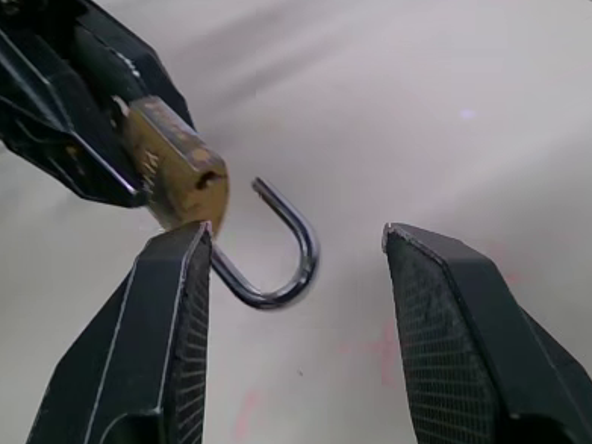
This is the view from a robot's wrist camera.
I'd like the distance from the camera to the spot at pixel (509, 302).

7.2 centimeters, roughly.

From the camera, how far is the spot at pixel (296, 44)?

About 30.9 centimeters from the camera.

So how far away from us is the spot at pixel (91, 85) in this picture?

It's about 14.2 centimeters away.

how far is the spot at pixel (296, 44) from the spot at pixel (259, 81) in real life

3.1 centimeters or so.

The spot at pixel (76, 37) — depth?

Roughly 14.5 centimeters.

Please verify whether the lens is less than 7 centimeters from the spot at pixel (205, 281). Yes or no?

No

